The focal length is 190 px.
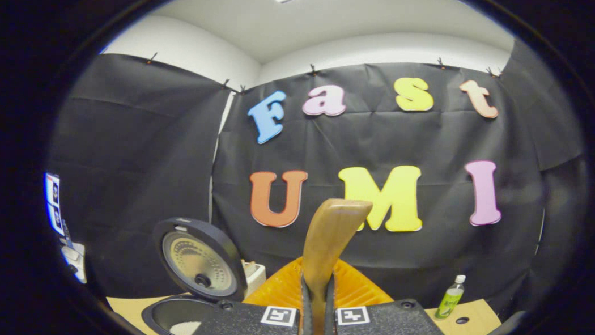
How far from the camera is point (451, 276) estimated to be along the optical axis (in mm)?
384

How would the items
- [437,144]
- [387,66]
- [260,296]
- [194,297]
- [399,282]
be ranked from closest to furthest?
[260,296] → [194,297] → [399,282] → [437,144] → [387,66]

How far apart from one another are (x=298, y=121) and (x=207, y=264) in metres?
0.80

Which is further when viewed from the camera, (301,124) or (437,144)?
(301,124)

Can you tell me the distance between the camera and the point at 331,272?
0.281ft

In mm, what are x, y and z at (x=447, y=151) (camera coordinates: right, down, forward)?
(601, -97, 554)

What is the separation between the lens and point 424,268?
17.97 inches

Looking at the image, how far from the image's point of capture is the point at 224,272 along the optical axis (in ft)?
0.89

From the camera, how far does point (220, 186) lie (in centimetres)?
94.1

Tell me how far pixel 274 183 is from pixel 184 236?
0.58m

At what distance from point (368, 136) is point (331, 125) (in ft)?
0.59

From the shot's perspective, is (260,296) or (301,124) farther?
(301,124)

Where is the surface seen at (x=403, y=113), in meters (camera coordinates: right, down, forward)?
(0.461, -0.289, 0.680)

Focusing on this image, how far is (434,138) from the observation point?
0.60 m

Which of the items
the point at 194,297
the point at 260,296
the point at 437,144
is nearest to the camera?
the point at 260,296

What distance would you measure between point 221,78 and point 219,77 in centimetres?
3.1

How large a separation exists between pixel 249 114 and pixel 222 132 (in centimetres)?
20.8

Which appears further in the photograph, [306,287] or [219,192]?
[219,192]

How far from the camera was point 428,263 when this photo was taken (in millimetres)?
456

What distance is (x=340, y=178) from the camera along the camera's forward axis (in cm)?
73.2

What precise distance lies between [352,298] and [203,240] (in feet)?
0.91

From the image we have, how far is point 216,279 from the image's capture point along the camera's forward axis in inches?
10.97

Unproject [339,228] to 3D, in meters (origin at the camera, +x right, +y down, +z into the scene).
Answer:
(0.020, 0.033, 0.082)
